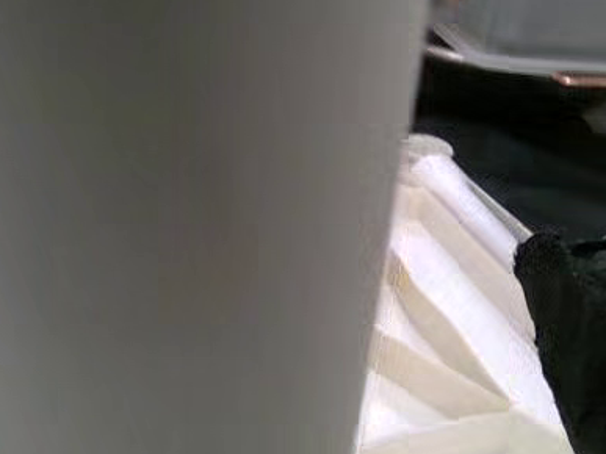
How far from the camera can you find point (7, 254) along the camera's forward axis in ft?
0.17

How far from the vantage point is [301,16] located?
5.2cm

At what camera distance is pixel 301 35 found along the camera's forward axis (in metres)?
0.05

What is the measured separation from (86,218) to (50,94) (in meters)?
0.01

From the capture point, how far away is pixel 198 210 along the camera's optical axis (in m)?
0.05

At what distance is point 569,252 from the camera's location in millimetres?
92

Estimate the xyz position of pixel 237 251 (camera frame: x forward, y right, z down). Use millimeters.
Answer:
(57, -6, 2)

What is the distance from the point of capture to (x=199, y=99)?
5.0 centimetres

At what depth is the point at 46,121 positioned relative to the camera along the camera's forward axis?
0.156ft

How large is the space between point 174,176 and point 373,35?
23mm

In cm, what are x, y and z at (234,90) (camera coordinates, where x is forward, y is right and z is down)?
(5.0, -0.6, -1.1)

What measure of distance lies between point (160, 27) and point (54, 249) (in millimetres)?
20

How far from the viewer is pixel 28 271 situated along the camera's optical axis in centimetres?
5.3

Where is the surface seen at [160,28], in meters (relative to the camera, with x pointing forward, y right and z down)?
(0.047, -0.011, -0.015)

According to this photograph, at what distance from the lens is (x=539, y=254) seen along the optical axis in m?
0.09

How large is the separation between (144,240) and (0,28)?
0.065 ft
